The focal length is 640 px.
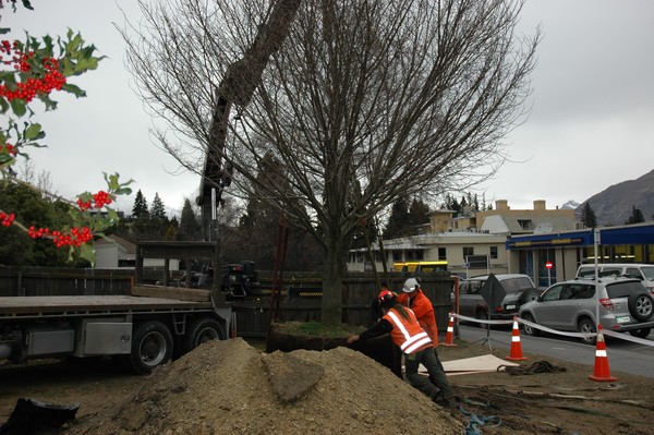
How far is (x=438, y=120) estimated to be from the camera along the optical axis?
34.9ft

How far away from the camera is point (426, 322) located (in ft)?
30.7

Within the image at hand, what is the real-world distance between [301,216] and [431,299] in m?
6.88

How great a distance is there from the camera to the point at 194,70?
1043cm

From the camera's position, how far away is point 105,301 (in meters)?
11.1

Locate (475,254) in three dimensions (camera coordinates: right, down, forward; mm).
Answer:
(14061, 3502, 60156)

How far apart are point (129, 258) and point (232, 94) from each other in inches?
2255

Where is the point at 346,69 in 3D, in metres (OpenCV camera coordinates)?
(0.28, -2.18, 9.38)

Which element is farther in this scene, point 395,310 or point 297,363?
point 395,310

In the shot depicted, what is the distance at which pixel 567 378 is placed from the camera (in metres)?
11.1

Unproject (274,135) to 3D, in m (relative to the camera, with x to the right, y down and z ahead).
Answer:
(-0.85, -1.31, 10.23)

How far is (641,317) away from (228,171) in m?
10.8

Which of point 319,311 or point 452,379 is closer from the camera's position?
point 452,379

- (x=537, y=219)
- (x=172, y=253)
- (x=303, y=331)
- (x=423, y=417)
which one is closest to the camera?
(x=423, y=417)

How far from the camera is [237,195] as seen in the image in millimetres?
11766

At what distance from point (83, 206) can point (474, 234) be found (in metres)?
60.7

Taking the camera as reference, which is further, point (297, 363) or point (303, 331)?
point (303, 331)

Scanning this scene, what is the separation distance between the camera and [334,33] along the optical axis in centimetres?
923

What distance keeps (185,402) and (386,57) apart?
19.9ft

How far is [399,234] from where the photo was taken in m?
35.1

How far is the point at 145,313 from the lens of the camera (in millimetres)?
11125

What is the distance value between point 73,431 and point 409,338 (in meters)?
3.96

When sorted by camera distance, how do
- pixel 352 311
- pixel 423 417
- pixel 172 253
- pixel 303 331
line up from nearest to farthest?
pixel 423 417 < pixel 303 331 < pixel 172 253 < pixel 352 311
